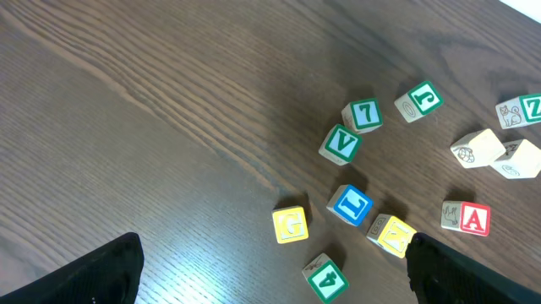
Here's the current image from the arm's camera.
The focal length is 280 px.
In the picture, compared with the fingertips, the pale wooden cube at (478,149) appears higher.
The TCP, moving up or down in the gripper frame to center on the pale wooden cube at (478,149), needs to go 4.8 centimeters down.
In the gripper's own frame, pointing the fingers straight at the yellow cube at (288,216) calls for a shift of 1.6 centimeters right and 9.9 centimeters down.
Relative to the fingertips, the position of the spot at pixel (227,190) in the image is higher.
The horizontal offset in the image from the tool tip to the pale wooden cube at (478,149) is 21.2 centimeters right.
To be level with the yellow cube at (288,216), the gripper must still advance 13.8 centimeters.
